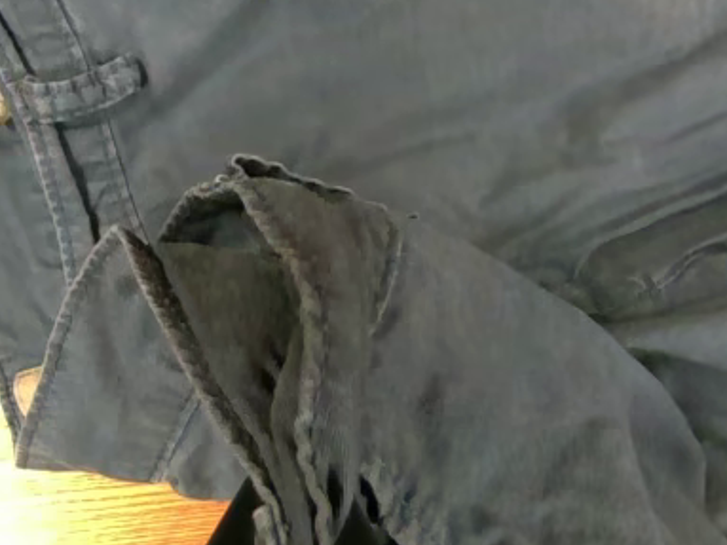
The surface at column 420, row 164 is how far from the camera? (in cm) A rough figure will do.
Close to 23 centimetres.
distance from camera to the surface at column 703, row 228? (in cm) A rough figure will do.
Maybe 26 centimetres.
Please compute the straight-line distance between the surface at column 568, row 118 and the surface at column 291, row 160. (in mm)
Around 107 millimetres, point to point.
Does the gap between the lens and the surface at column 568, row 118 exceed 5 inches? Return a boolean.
true
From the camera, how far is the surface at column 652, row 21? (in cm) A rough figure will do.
Roughly 25 centimetres.
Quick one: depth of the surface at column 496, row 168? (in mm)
It's about 237 millimetres away.
